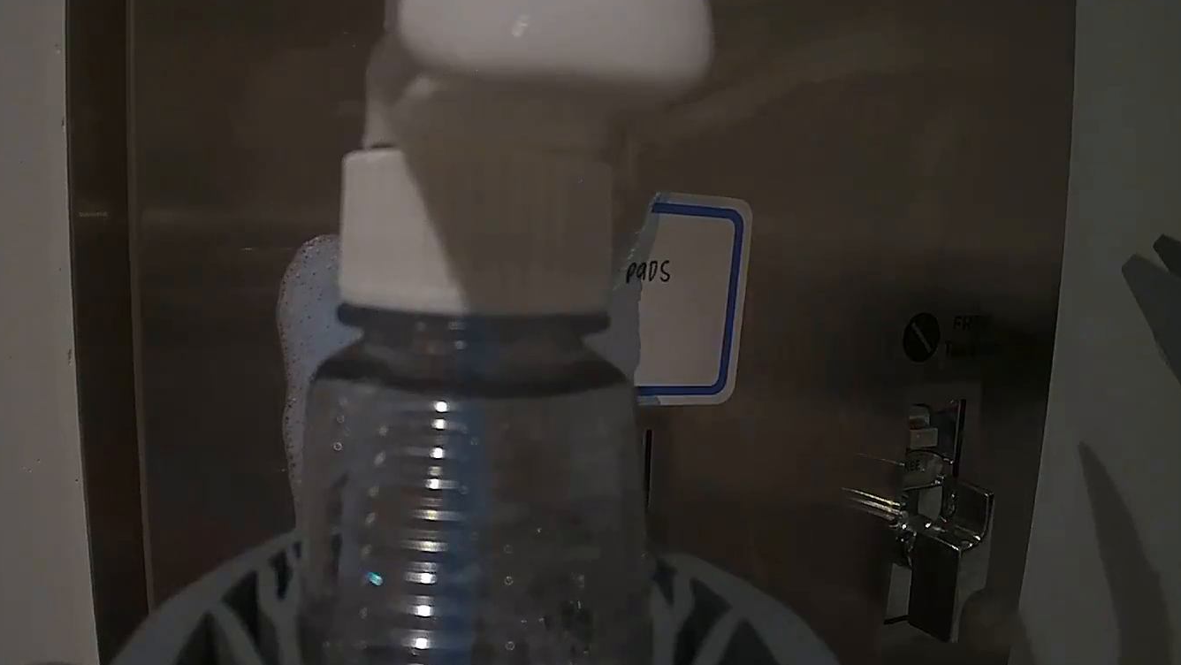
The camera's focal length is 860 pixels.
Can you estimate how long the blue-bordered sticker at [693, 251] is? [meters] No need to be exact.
0.06 meters

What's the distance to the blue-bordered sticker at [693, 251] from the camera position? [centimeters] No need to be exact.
24 centimeters

